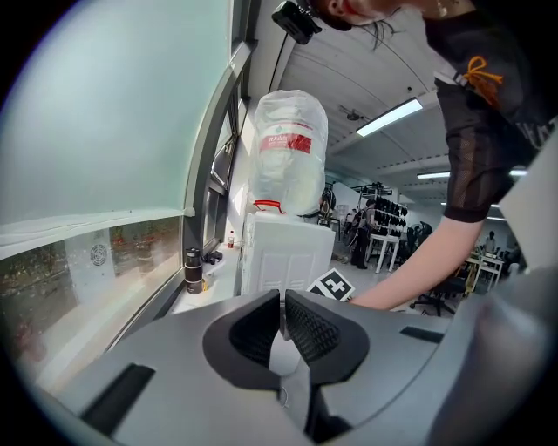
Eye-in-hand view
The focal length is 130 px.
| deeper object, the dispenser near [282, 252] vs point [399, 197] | point [399, 197] |
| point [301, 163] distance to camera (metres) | 0.4 |
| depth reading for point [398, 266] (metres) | 2.6 |
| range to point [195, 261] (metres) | 0.6 |
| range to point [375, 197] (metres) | 3.2 |
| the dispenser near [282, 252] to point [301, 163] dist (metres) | 0.3 |
